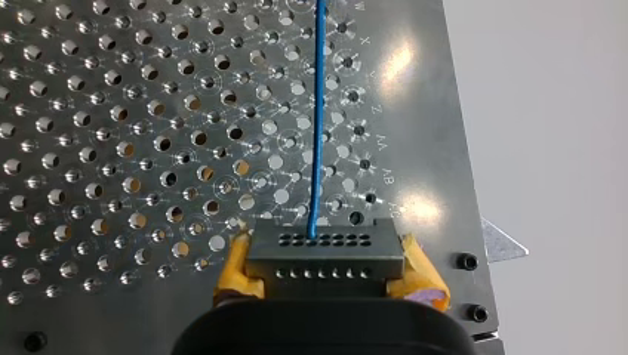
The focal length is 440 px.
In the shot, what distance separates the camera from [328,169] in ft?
0.85

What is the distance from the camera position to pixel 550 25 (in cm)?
29.4

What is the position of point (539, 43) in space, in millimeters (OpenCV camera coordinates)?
(147, -96, 293)

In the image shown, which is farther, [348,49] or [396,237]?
[348,49]

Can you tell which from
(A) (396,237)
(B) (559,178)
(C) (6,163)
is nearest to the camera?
(A) (396,237)

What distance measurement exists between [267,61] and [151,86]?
66 millimetres

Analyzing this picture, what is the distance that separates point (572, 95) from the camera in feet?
0.97

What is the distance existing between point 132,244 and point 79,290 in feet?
0.12

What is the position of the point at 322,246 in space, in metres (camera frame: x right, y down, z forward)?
(0.002, 0.015, 0.120)

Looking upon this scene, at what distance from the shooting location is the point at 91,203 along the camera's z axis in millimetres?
245

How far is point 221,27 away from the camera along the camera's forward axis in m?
0.26

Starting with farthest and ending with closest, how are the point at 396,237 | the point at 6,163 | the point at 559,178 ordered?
the point at 559,178 > the point at 6,163 > the point at 396,237

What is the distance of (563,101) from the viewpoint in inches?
11.60

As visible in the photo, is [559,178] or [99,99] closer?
[99,99]

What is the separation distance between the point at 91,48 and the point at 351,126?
151 mm

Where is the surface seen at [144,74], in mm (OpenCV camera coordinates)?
(-96, -64, 250)

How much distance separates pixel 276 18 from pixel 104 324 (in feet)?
0.64

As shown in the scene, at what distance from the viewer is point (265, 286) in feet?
0.39

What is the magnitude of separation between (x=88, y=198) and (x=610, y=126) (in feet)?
1.08

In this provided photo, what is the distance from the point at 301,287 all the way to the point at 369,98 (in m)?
0.17

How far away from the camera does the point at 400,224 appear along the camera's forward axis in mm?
259

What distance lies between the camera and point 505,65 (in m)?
0.29
